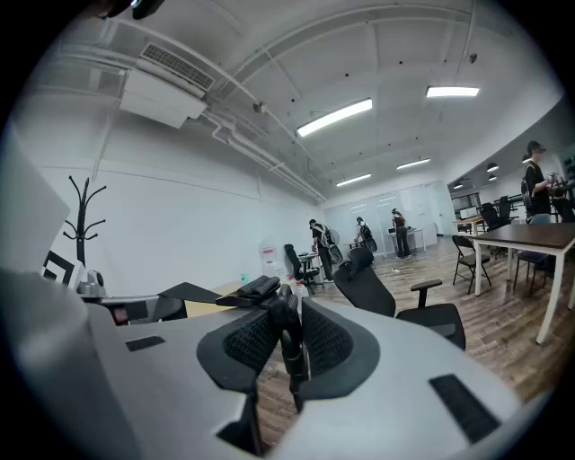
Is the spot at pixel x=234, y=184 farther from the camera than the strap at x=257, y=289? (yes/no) yes
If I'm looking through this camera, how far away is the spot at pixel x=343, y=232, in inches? 227.8 in
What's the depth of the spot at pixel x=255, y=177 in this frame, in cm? 320.5 cm
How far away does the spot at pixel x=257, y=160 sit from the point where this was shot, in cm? 273.6 cm
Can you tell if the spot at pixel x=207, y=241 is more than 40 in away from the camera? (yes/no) yes
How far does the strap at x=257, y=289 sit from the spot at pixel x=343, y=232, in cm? 614.8 cm
